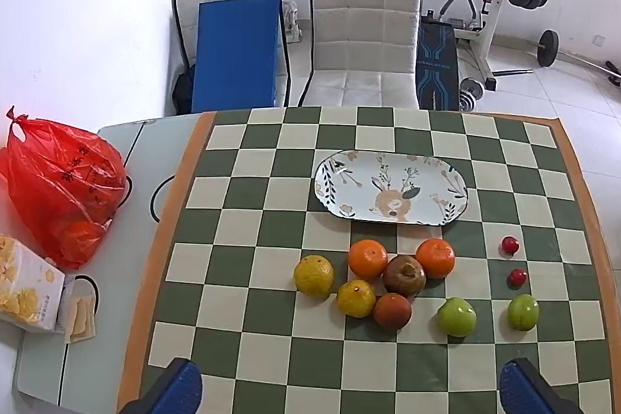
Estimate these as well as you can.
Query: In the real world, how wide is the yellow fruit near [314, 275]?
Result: 59 millimetres.
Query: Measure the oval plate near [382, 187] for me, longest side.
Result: 279 millimetres.
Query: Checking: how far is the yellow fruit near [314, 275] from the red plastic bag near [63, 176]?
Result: 488 millimetres.
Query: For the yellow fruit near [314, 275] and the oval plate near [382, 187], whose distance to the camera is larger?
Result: The oval plate.
